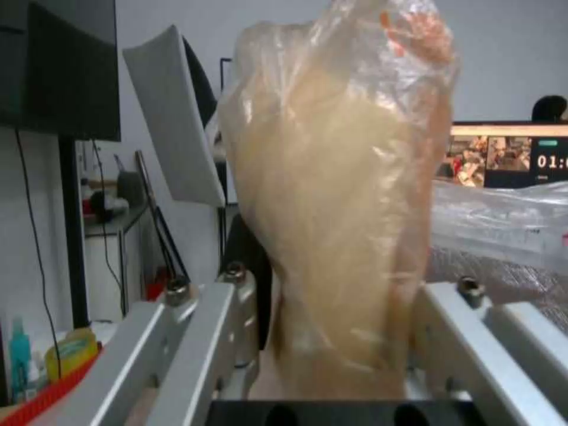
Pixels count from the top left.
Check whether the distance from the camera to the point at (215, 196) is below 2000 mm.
Yes

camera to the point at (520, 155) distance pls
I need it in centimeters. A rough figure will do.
102 cm

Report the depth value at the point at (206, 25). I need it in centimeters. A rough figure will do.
267 cm

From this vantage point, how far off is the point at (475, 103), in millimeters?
3272 mm

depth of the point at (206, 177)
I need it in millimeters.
1554 mm

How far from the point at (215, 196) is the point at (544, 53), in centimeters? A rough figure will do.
385 cm

